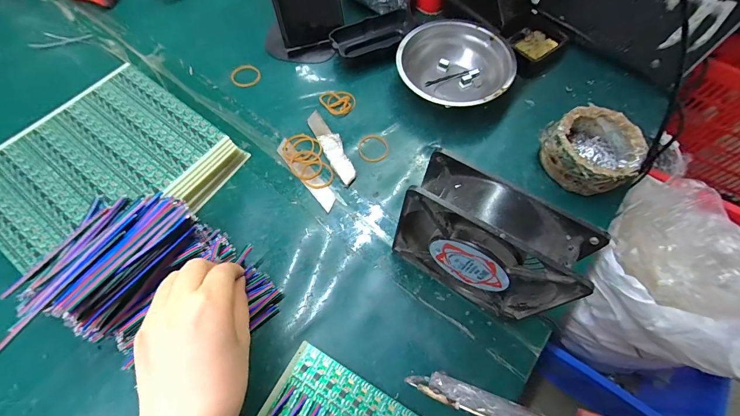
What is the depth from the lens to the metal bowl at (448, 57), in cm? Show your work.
Opposite edges: (395, 63), (516, 63)
Physical size across the line of sight ≈ 13.9 cm
Size in pixels = 516 - 395 = 121 px
Focal length ≈ 340 px
Depth = focal length * physical size / size in pixels = 340 * 13.9 / 121 = 39.1 cm
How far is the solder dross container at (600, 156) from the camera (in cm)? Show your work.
Opposite edges: (539, 148), (649, 148)
Physical size across the line of sight ≈ 11.1 cm
Size in pixels = 649 - 539 = 110 px
Depth = focal length * physical size / size in pixels = 340 * 11.1 / 110 = 34.3 cm
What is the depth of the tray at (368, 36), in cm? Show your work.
Opposite edges: (332, 45), (415, 21)
Physical size across the line of sight ≈ 10.9 cm
Size in pixels = sqrt((415 - 332)^2 + (45 - 21)^2) = 86 px
Depth = focal length * physical size / size in pixels = 340 * 10.9 / 86 = 43.1 cm
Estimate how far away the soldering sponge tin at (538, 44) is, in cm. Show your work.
Opposite edges: (509, 39), (568, 39)
Physical size across the line of sight ≈ 7.2 cm
Size in pixels = 568 - 509 = 59 px
Depth = focal length * physical size / size in pixels = 340 * 7.2 / 59 = 41.5 cm
